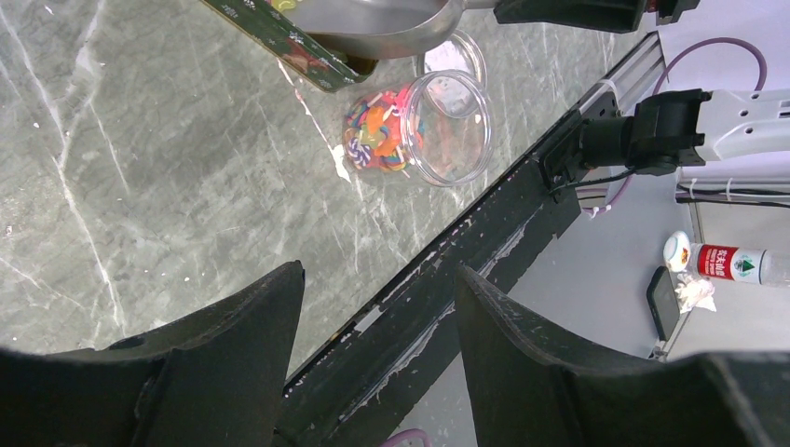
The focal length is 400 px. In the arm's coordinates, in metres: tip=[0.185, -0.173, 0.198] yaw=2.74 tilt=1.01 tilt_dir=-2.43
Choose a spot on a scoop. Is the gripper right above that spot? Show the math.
Scoop: at (369, 28)
Going straight down, the gripper lands at: (241, 241)
Error right in the picture ≈ 0.061 m
Error up in the picture ≈ 0.146 m
Picture right, in the arm's axes = (cos(yaw), sin(yaw)) = (cos(2.74), sin(2.74)) = (-0.920, 0.391)
Picture up, in the arm's axes = (-sin(yaw), cos(yaw)) = (-0.391, -0.920)
Move = error right · picture right + error up · picture up = 0.061 · (-0.920, 0.391) + 0.146 · (-0.391, -0.920) = (-0.113, -0.110) m
New position = tip + move = (0.185, -0.173) + (-0.113, -0.110) = (0.072, -0.283) m
Distance to move = √((-0.113)² + (-0.110)²) = 0.158 m
Lined up (within 0.02 m)? 0.158 ≥ 0.02, so no
